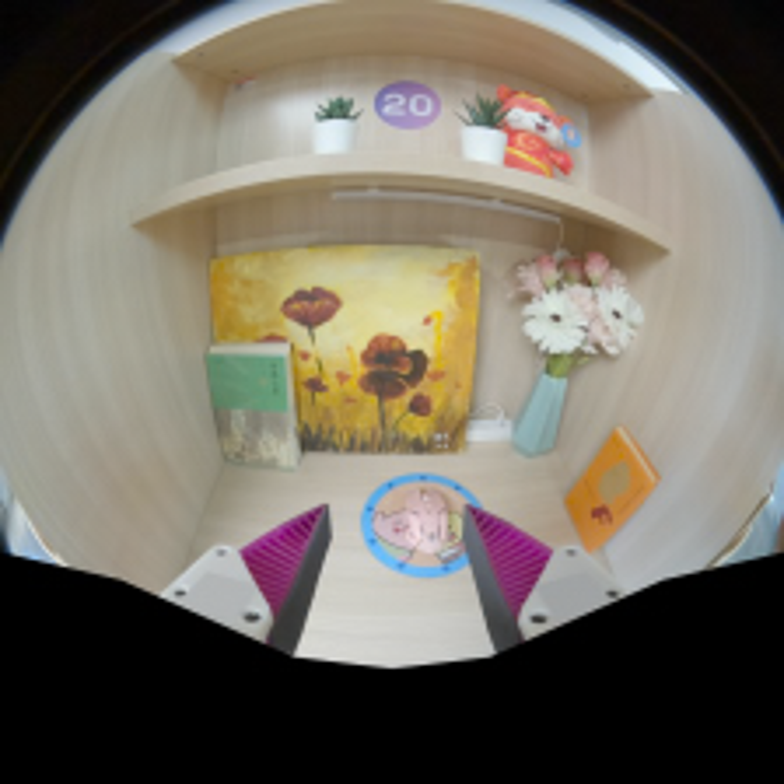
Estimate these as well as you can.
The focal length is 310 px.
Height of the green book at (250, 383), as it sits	234 mm
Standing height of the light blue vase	192 mm
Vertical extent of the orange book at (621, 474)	190 mm
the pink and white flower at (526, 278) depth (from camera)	463 mm
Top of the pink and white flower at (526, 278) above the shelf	381 mm
